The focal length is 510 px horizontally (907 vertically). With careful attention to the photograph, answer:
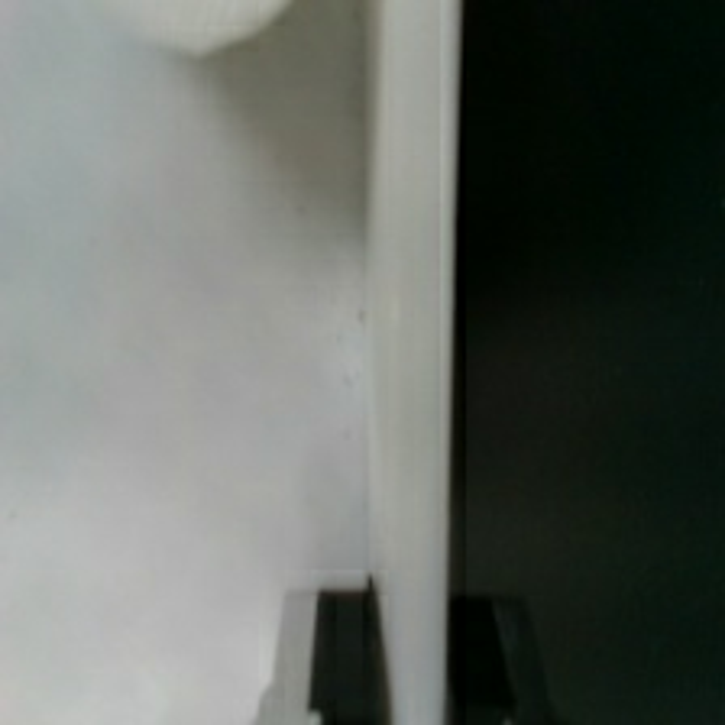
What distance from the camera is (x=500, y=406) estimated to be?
108mm
